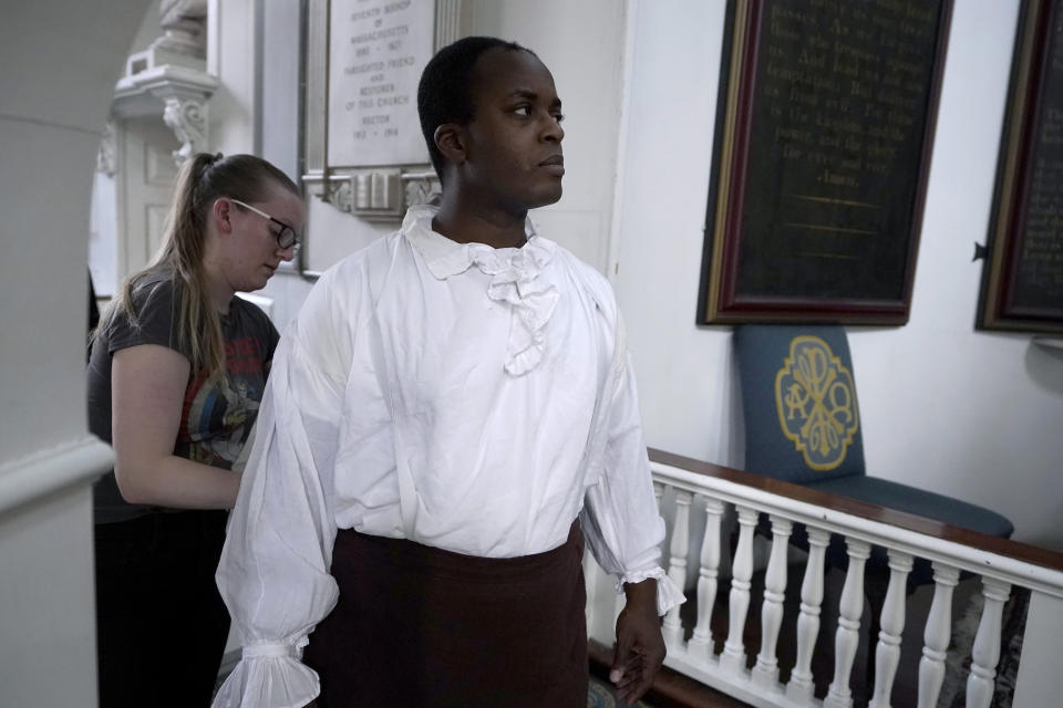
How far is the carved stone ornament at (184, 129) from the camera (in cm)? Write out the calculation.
Opposite edges: (182, 99), (182, 164)
Physical size ≈ 27.9 cm
Size in pixels = 164 − 99 = 65 px
Focal length ≈ 770 px
Depth = focal length × physical size / size in pixels = 770 × 27.9 / 65 = 330.5 cm
